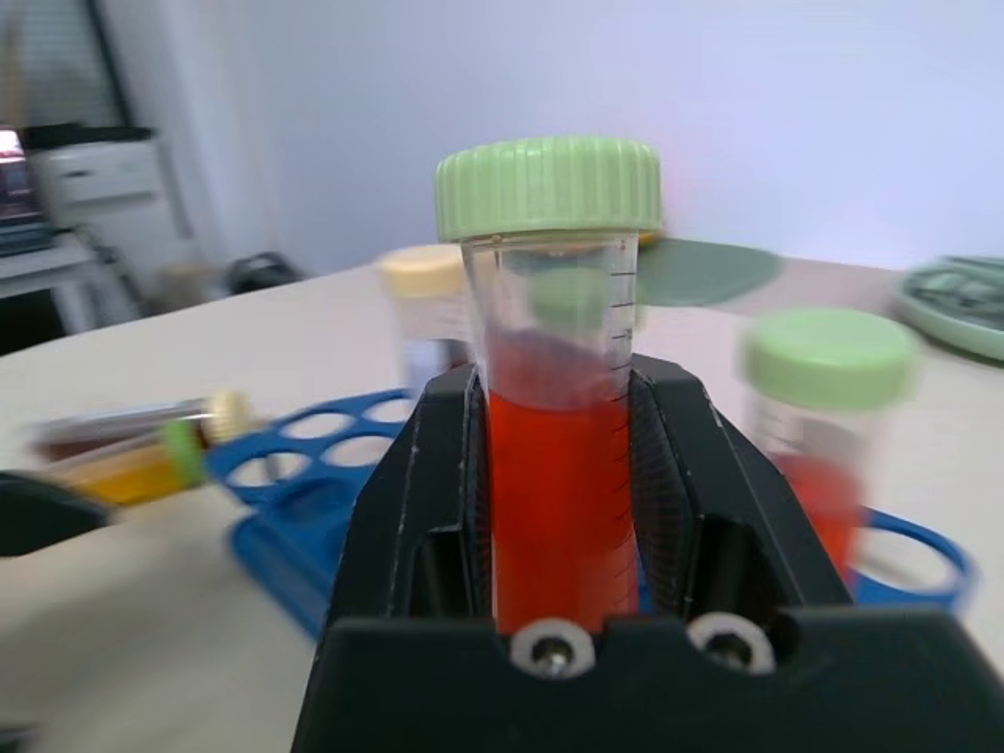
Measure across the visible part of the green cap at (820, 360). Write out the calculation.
Physical size ≈ 3.3 cm
Edges: (745, 360), (915, 360)
Size in pixels = 915 - 745 = 170 px
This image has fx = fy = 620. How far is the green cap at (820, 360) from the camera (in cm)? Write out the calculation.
Distance = focal length · physical size / size in pixels = 620 · 3.3 / 170 = 12.0 cm
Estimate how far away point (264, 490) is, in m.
0.22
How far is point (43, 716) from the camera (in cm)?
19.7
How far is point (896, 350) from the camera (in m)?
0.12
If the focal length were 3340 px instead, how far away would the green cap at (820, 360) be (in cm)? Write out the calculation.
Distance = focal length · physical size / size in pixels = 3340 · 3.3 / 170 = 64.8 cm
